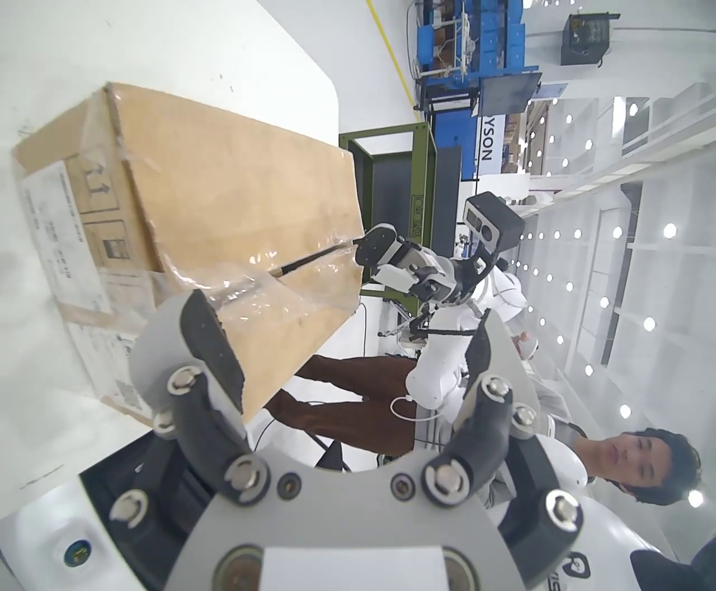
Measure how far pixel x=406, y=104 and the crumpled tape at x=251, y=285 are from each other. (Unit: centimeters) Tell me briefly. Straight-line distance, pixel x=406, y=104 to the crumpled tape at x=251, y=285: 494.4 centimeters.
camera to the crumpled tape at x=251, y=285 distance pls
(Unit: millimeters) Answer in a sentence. In camera coordinates, the crumpled tape at x=251, y=285 has a depth of 213 millimeters.
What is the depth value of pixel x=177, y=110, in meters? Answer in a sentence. Seen from the camera, pixel x=177, y=110 lies at a depth of 0.148 meters.
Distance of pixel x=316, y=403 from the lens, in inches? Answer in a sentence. The estimated depth of pixel x=316, y=403 from the camera is 46.1 inches.
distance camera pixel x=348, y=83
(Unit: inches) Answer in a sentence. Pixel x=348, y=83 has a depth from the camera of 83.7 inches.
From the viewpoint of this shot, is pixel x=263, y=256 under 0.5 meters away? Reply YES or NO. YES
